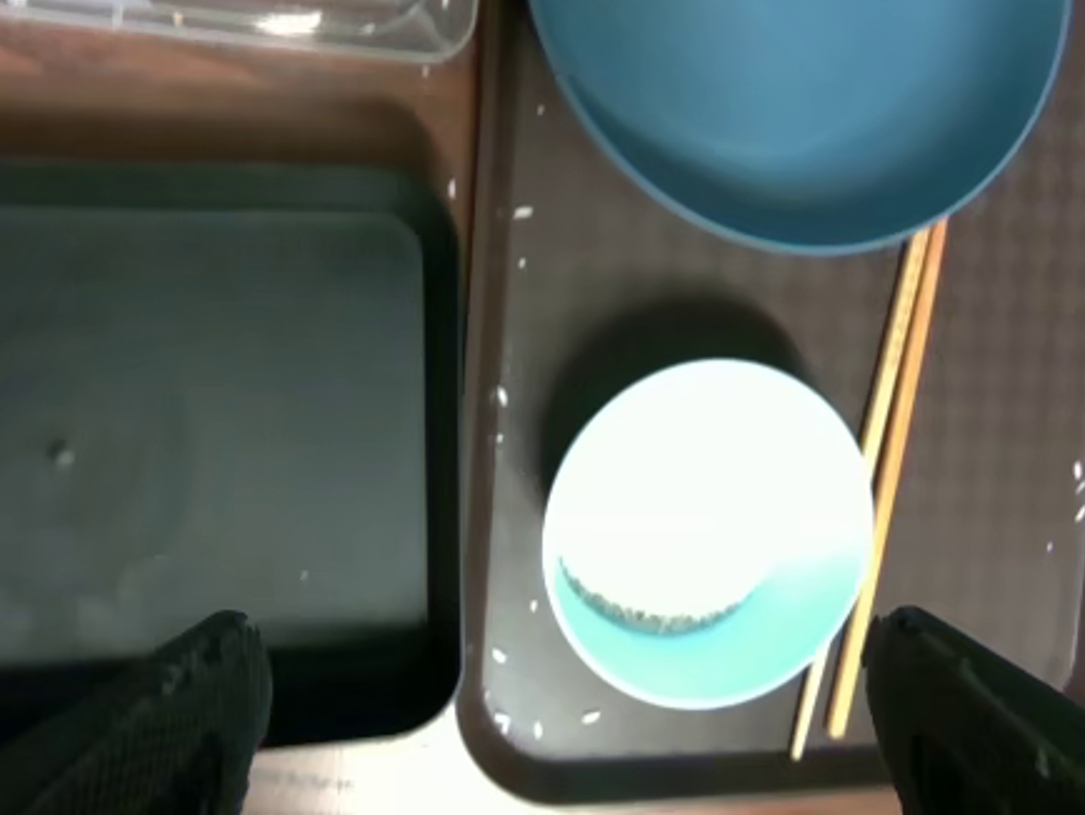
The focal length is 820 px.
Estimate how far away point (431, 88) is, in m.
0.29
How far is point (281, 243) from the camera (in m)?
0.28
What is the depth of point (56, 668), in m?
0.28
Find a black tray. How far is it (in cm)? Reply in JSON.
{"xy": [108, 363], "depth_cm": 27.6}
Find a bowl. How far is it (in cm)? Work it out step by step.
Position in the image: (713, 478)
Edge pixels: (707, 361), (707, 708)
Span in pixels = 708 - 361 = 347 px
Real span ~ 12.6 cm
Distance from the camera = focal length * real span / span in pixels = 820 * 12.6 / 347 = 29.8 cm
